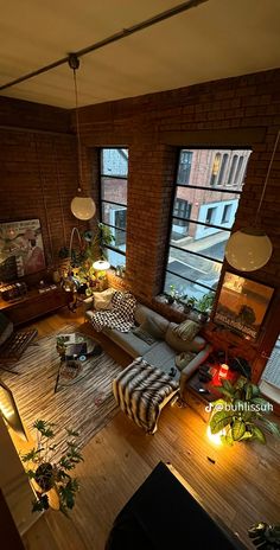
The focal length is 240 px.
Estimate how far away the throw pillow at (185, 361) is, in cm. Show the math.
Opposite edges: (194, 353), (179, 370)
Real size ~ 32.6 cm
Apparent size = sqrt((194 - 179)**2 + (370 - 353)**2) = 23 px
Distance = focal length * real size / apparent size = 240 * 32.6 / 23 = 340.2 cm
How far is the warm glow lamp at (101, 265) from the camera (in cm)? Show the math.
Opposite edges: (92, 265), (110, 265)
Real size ~ 32.8 cm
Apparent size = 110 - 92 = 18 px
Distance = focal length * real size / apparent size = 240 * 32.8 / 18 = 437.3 cm
